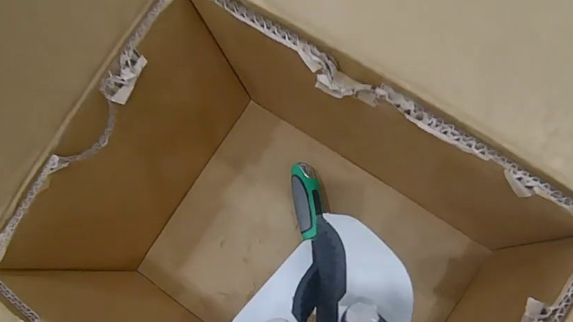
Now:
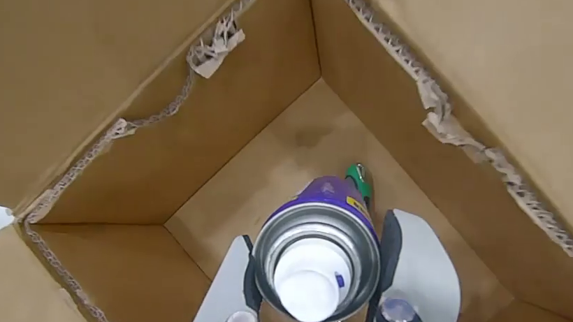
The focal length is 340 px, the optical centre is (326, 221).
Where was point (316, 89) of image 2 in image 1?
[249, 112]
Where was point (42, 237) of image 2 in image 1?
[2, 279]
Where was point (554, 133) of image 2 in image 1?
[425, 51]
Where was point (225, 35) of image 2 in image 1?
[129, 63]
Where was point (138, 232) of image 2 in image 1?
[108, 277]
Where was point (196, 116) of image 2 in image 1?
[131, 148]
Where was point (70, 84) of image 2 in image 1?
out of view
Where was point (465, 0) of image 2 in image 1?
out of view
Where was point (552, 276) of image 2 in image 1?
[492, 196]
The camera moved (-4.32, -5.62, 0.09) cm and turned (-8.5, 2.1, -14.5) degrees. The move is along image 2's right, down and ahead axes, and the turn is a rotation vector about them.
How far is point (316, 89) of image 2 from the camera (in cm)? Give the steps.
Same point in image 1: (249, 112)
Lens distortion: small
Without the rotation = (249, 112) rotated by (8.5, -2.1, 14.5) degrees = (269, 33)
Disparity in y = 33 - 89 = -56 px
Pixels from centre = 33 - 221 = -188 px
Depth = (focal length * move down - pixels from centre * move ahead) / disparity = (340 * (-5.62) - (-188) * 0.09) / (-56) = (-1910.8 - (-16.92)) / (-56) = -1893.88 / (-56) = 33.8 cm
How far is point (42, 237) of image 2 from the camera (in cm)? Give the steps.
Same point in image 1: (2, 279)
Lens distortion: too large to triangulate
Depth ~ 20.0 cm
